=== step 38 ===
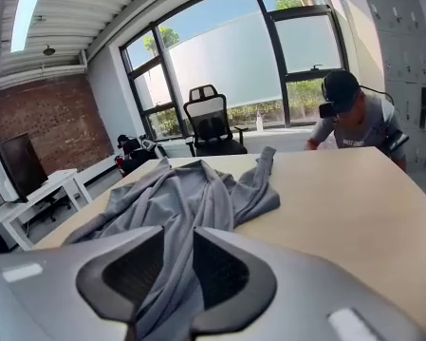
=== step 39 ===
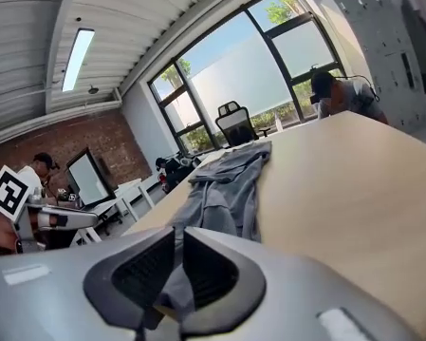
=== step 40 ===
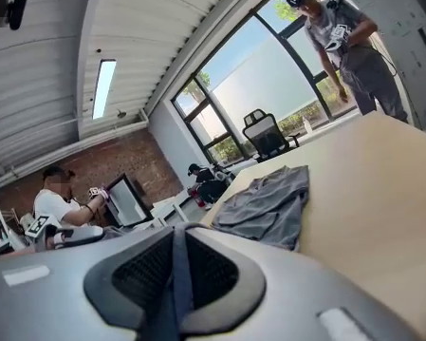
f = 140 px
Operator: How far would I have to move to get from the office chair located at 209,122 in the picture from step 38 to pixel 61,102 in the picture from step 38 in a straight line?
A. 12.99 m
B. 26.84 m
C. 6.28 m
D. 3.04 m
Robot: D
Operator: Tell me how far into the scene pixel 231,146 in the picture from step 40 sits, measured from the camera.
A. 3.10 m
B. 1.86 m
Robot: A
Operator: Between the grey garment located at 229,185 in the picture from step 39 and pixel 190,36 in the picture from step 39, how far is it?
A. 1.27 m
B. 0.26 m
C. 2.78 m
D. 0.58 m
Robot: C
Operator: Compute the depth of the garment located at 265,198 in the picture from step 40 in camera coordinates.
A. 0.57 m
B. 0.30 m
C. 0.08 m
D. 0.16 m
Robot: A
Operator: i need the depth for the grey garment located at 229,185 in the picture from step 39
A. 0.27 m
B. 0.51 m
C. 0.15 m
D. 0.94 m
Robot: B
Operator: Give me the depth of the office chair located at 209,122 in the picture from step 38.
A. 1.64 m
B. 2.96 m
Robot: A
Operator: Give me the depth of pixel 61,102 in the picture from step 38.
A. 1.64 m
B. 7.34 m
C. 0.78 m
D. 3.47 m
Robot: A
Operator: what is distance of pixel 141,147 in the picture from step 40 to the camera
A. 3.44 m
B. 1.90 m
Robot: A
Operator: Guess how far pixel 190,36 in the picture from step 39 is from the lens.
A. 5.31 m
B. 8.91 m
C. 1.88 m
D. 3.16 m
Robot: C
